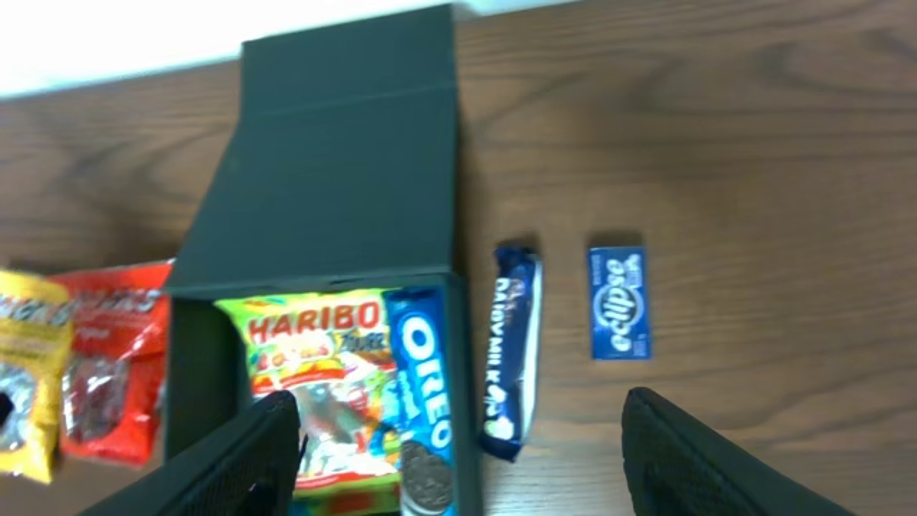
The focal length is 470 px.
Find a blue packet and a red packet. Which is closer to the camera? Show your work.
Blue packet: pixel (510, 374), depth: about 32.0 cm
Red packet: pixel (116, 370), depth: about 36.2 cm
Comparison: 32.0 < 36.2
Answer: blue packet
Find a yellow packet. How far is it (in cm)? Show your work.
Pixel: (36, 308)
Edge pixels: (36, 277), (36, 479)
Span in the image = 479 - 277 = 202 px
True span: about 17.2 cm
Distance = focal length * true span / span in the image = 470 * 17.2 / 202 = 40.0 cm
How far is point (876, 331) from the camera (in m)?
0.306
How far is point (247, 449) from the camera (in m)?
0.075
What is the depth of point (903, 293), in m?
0.307
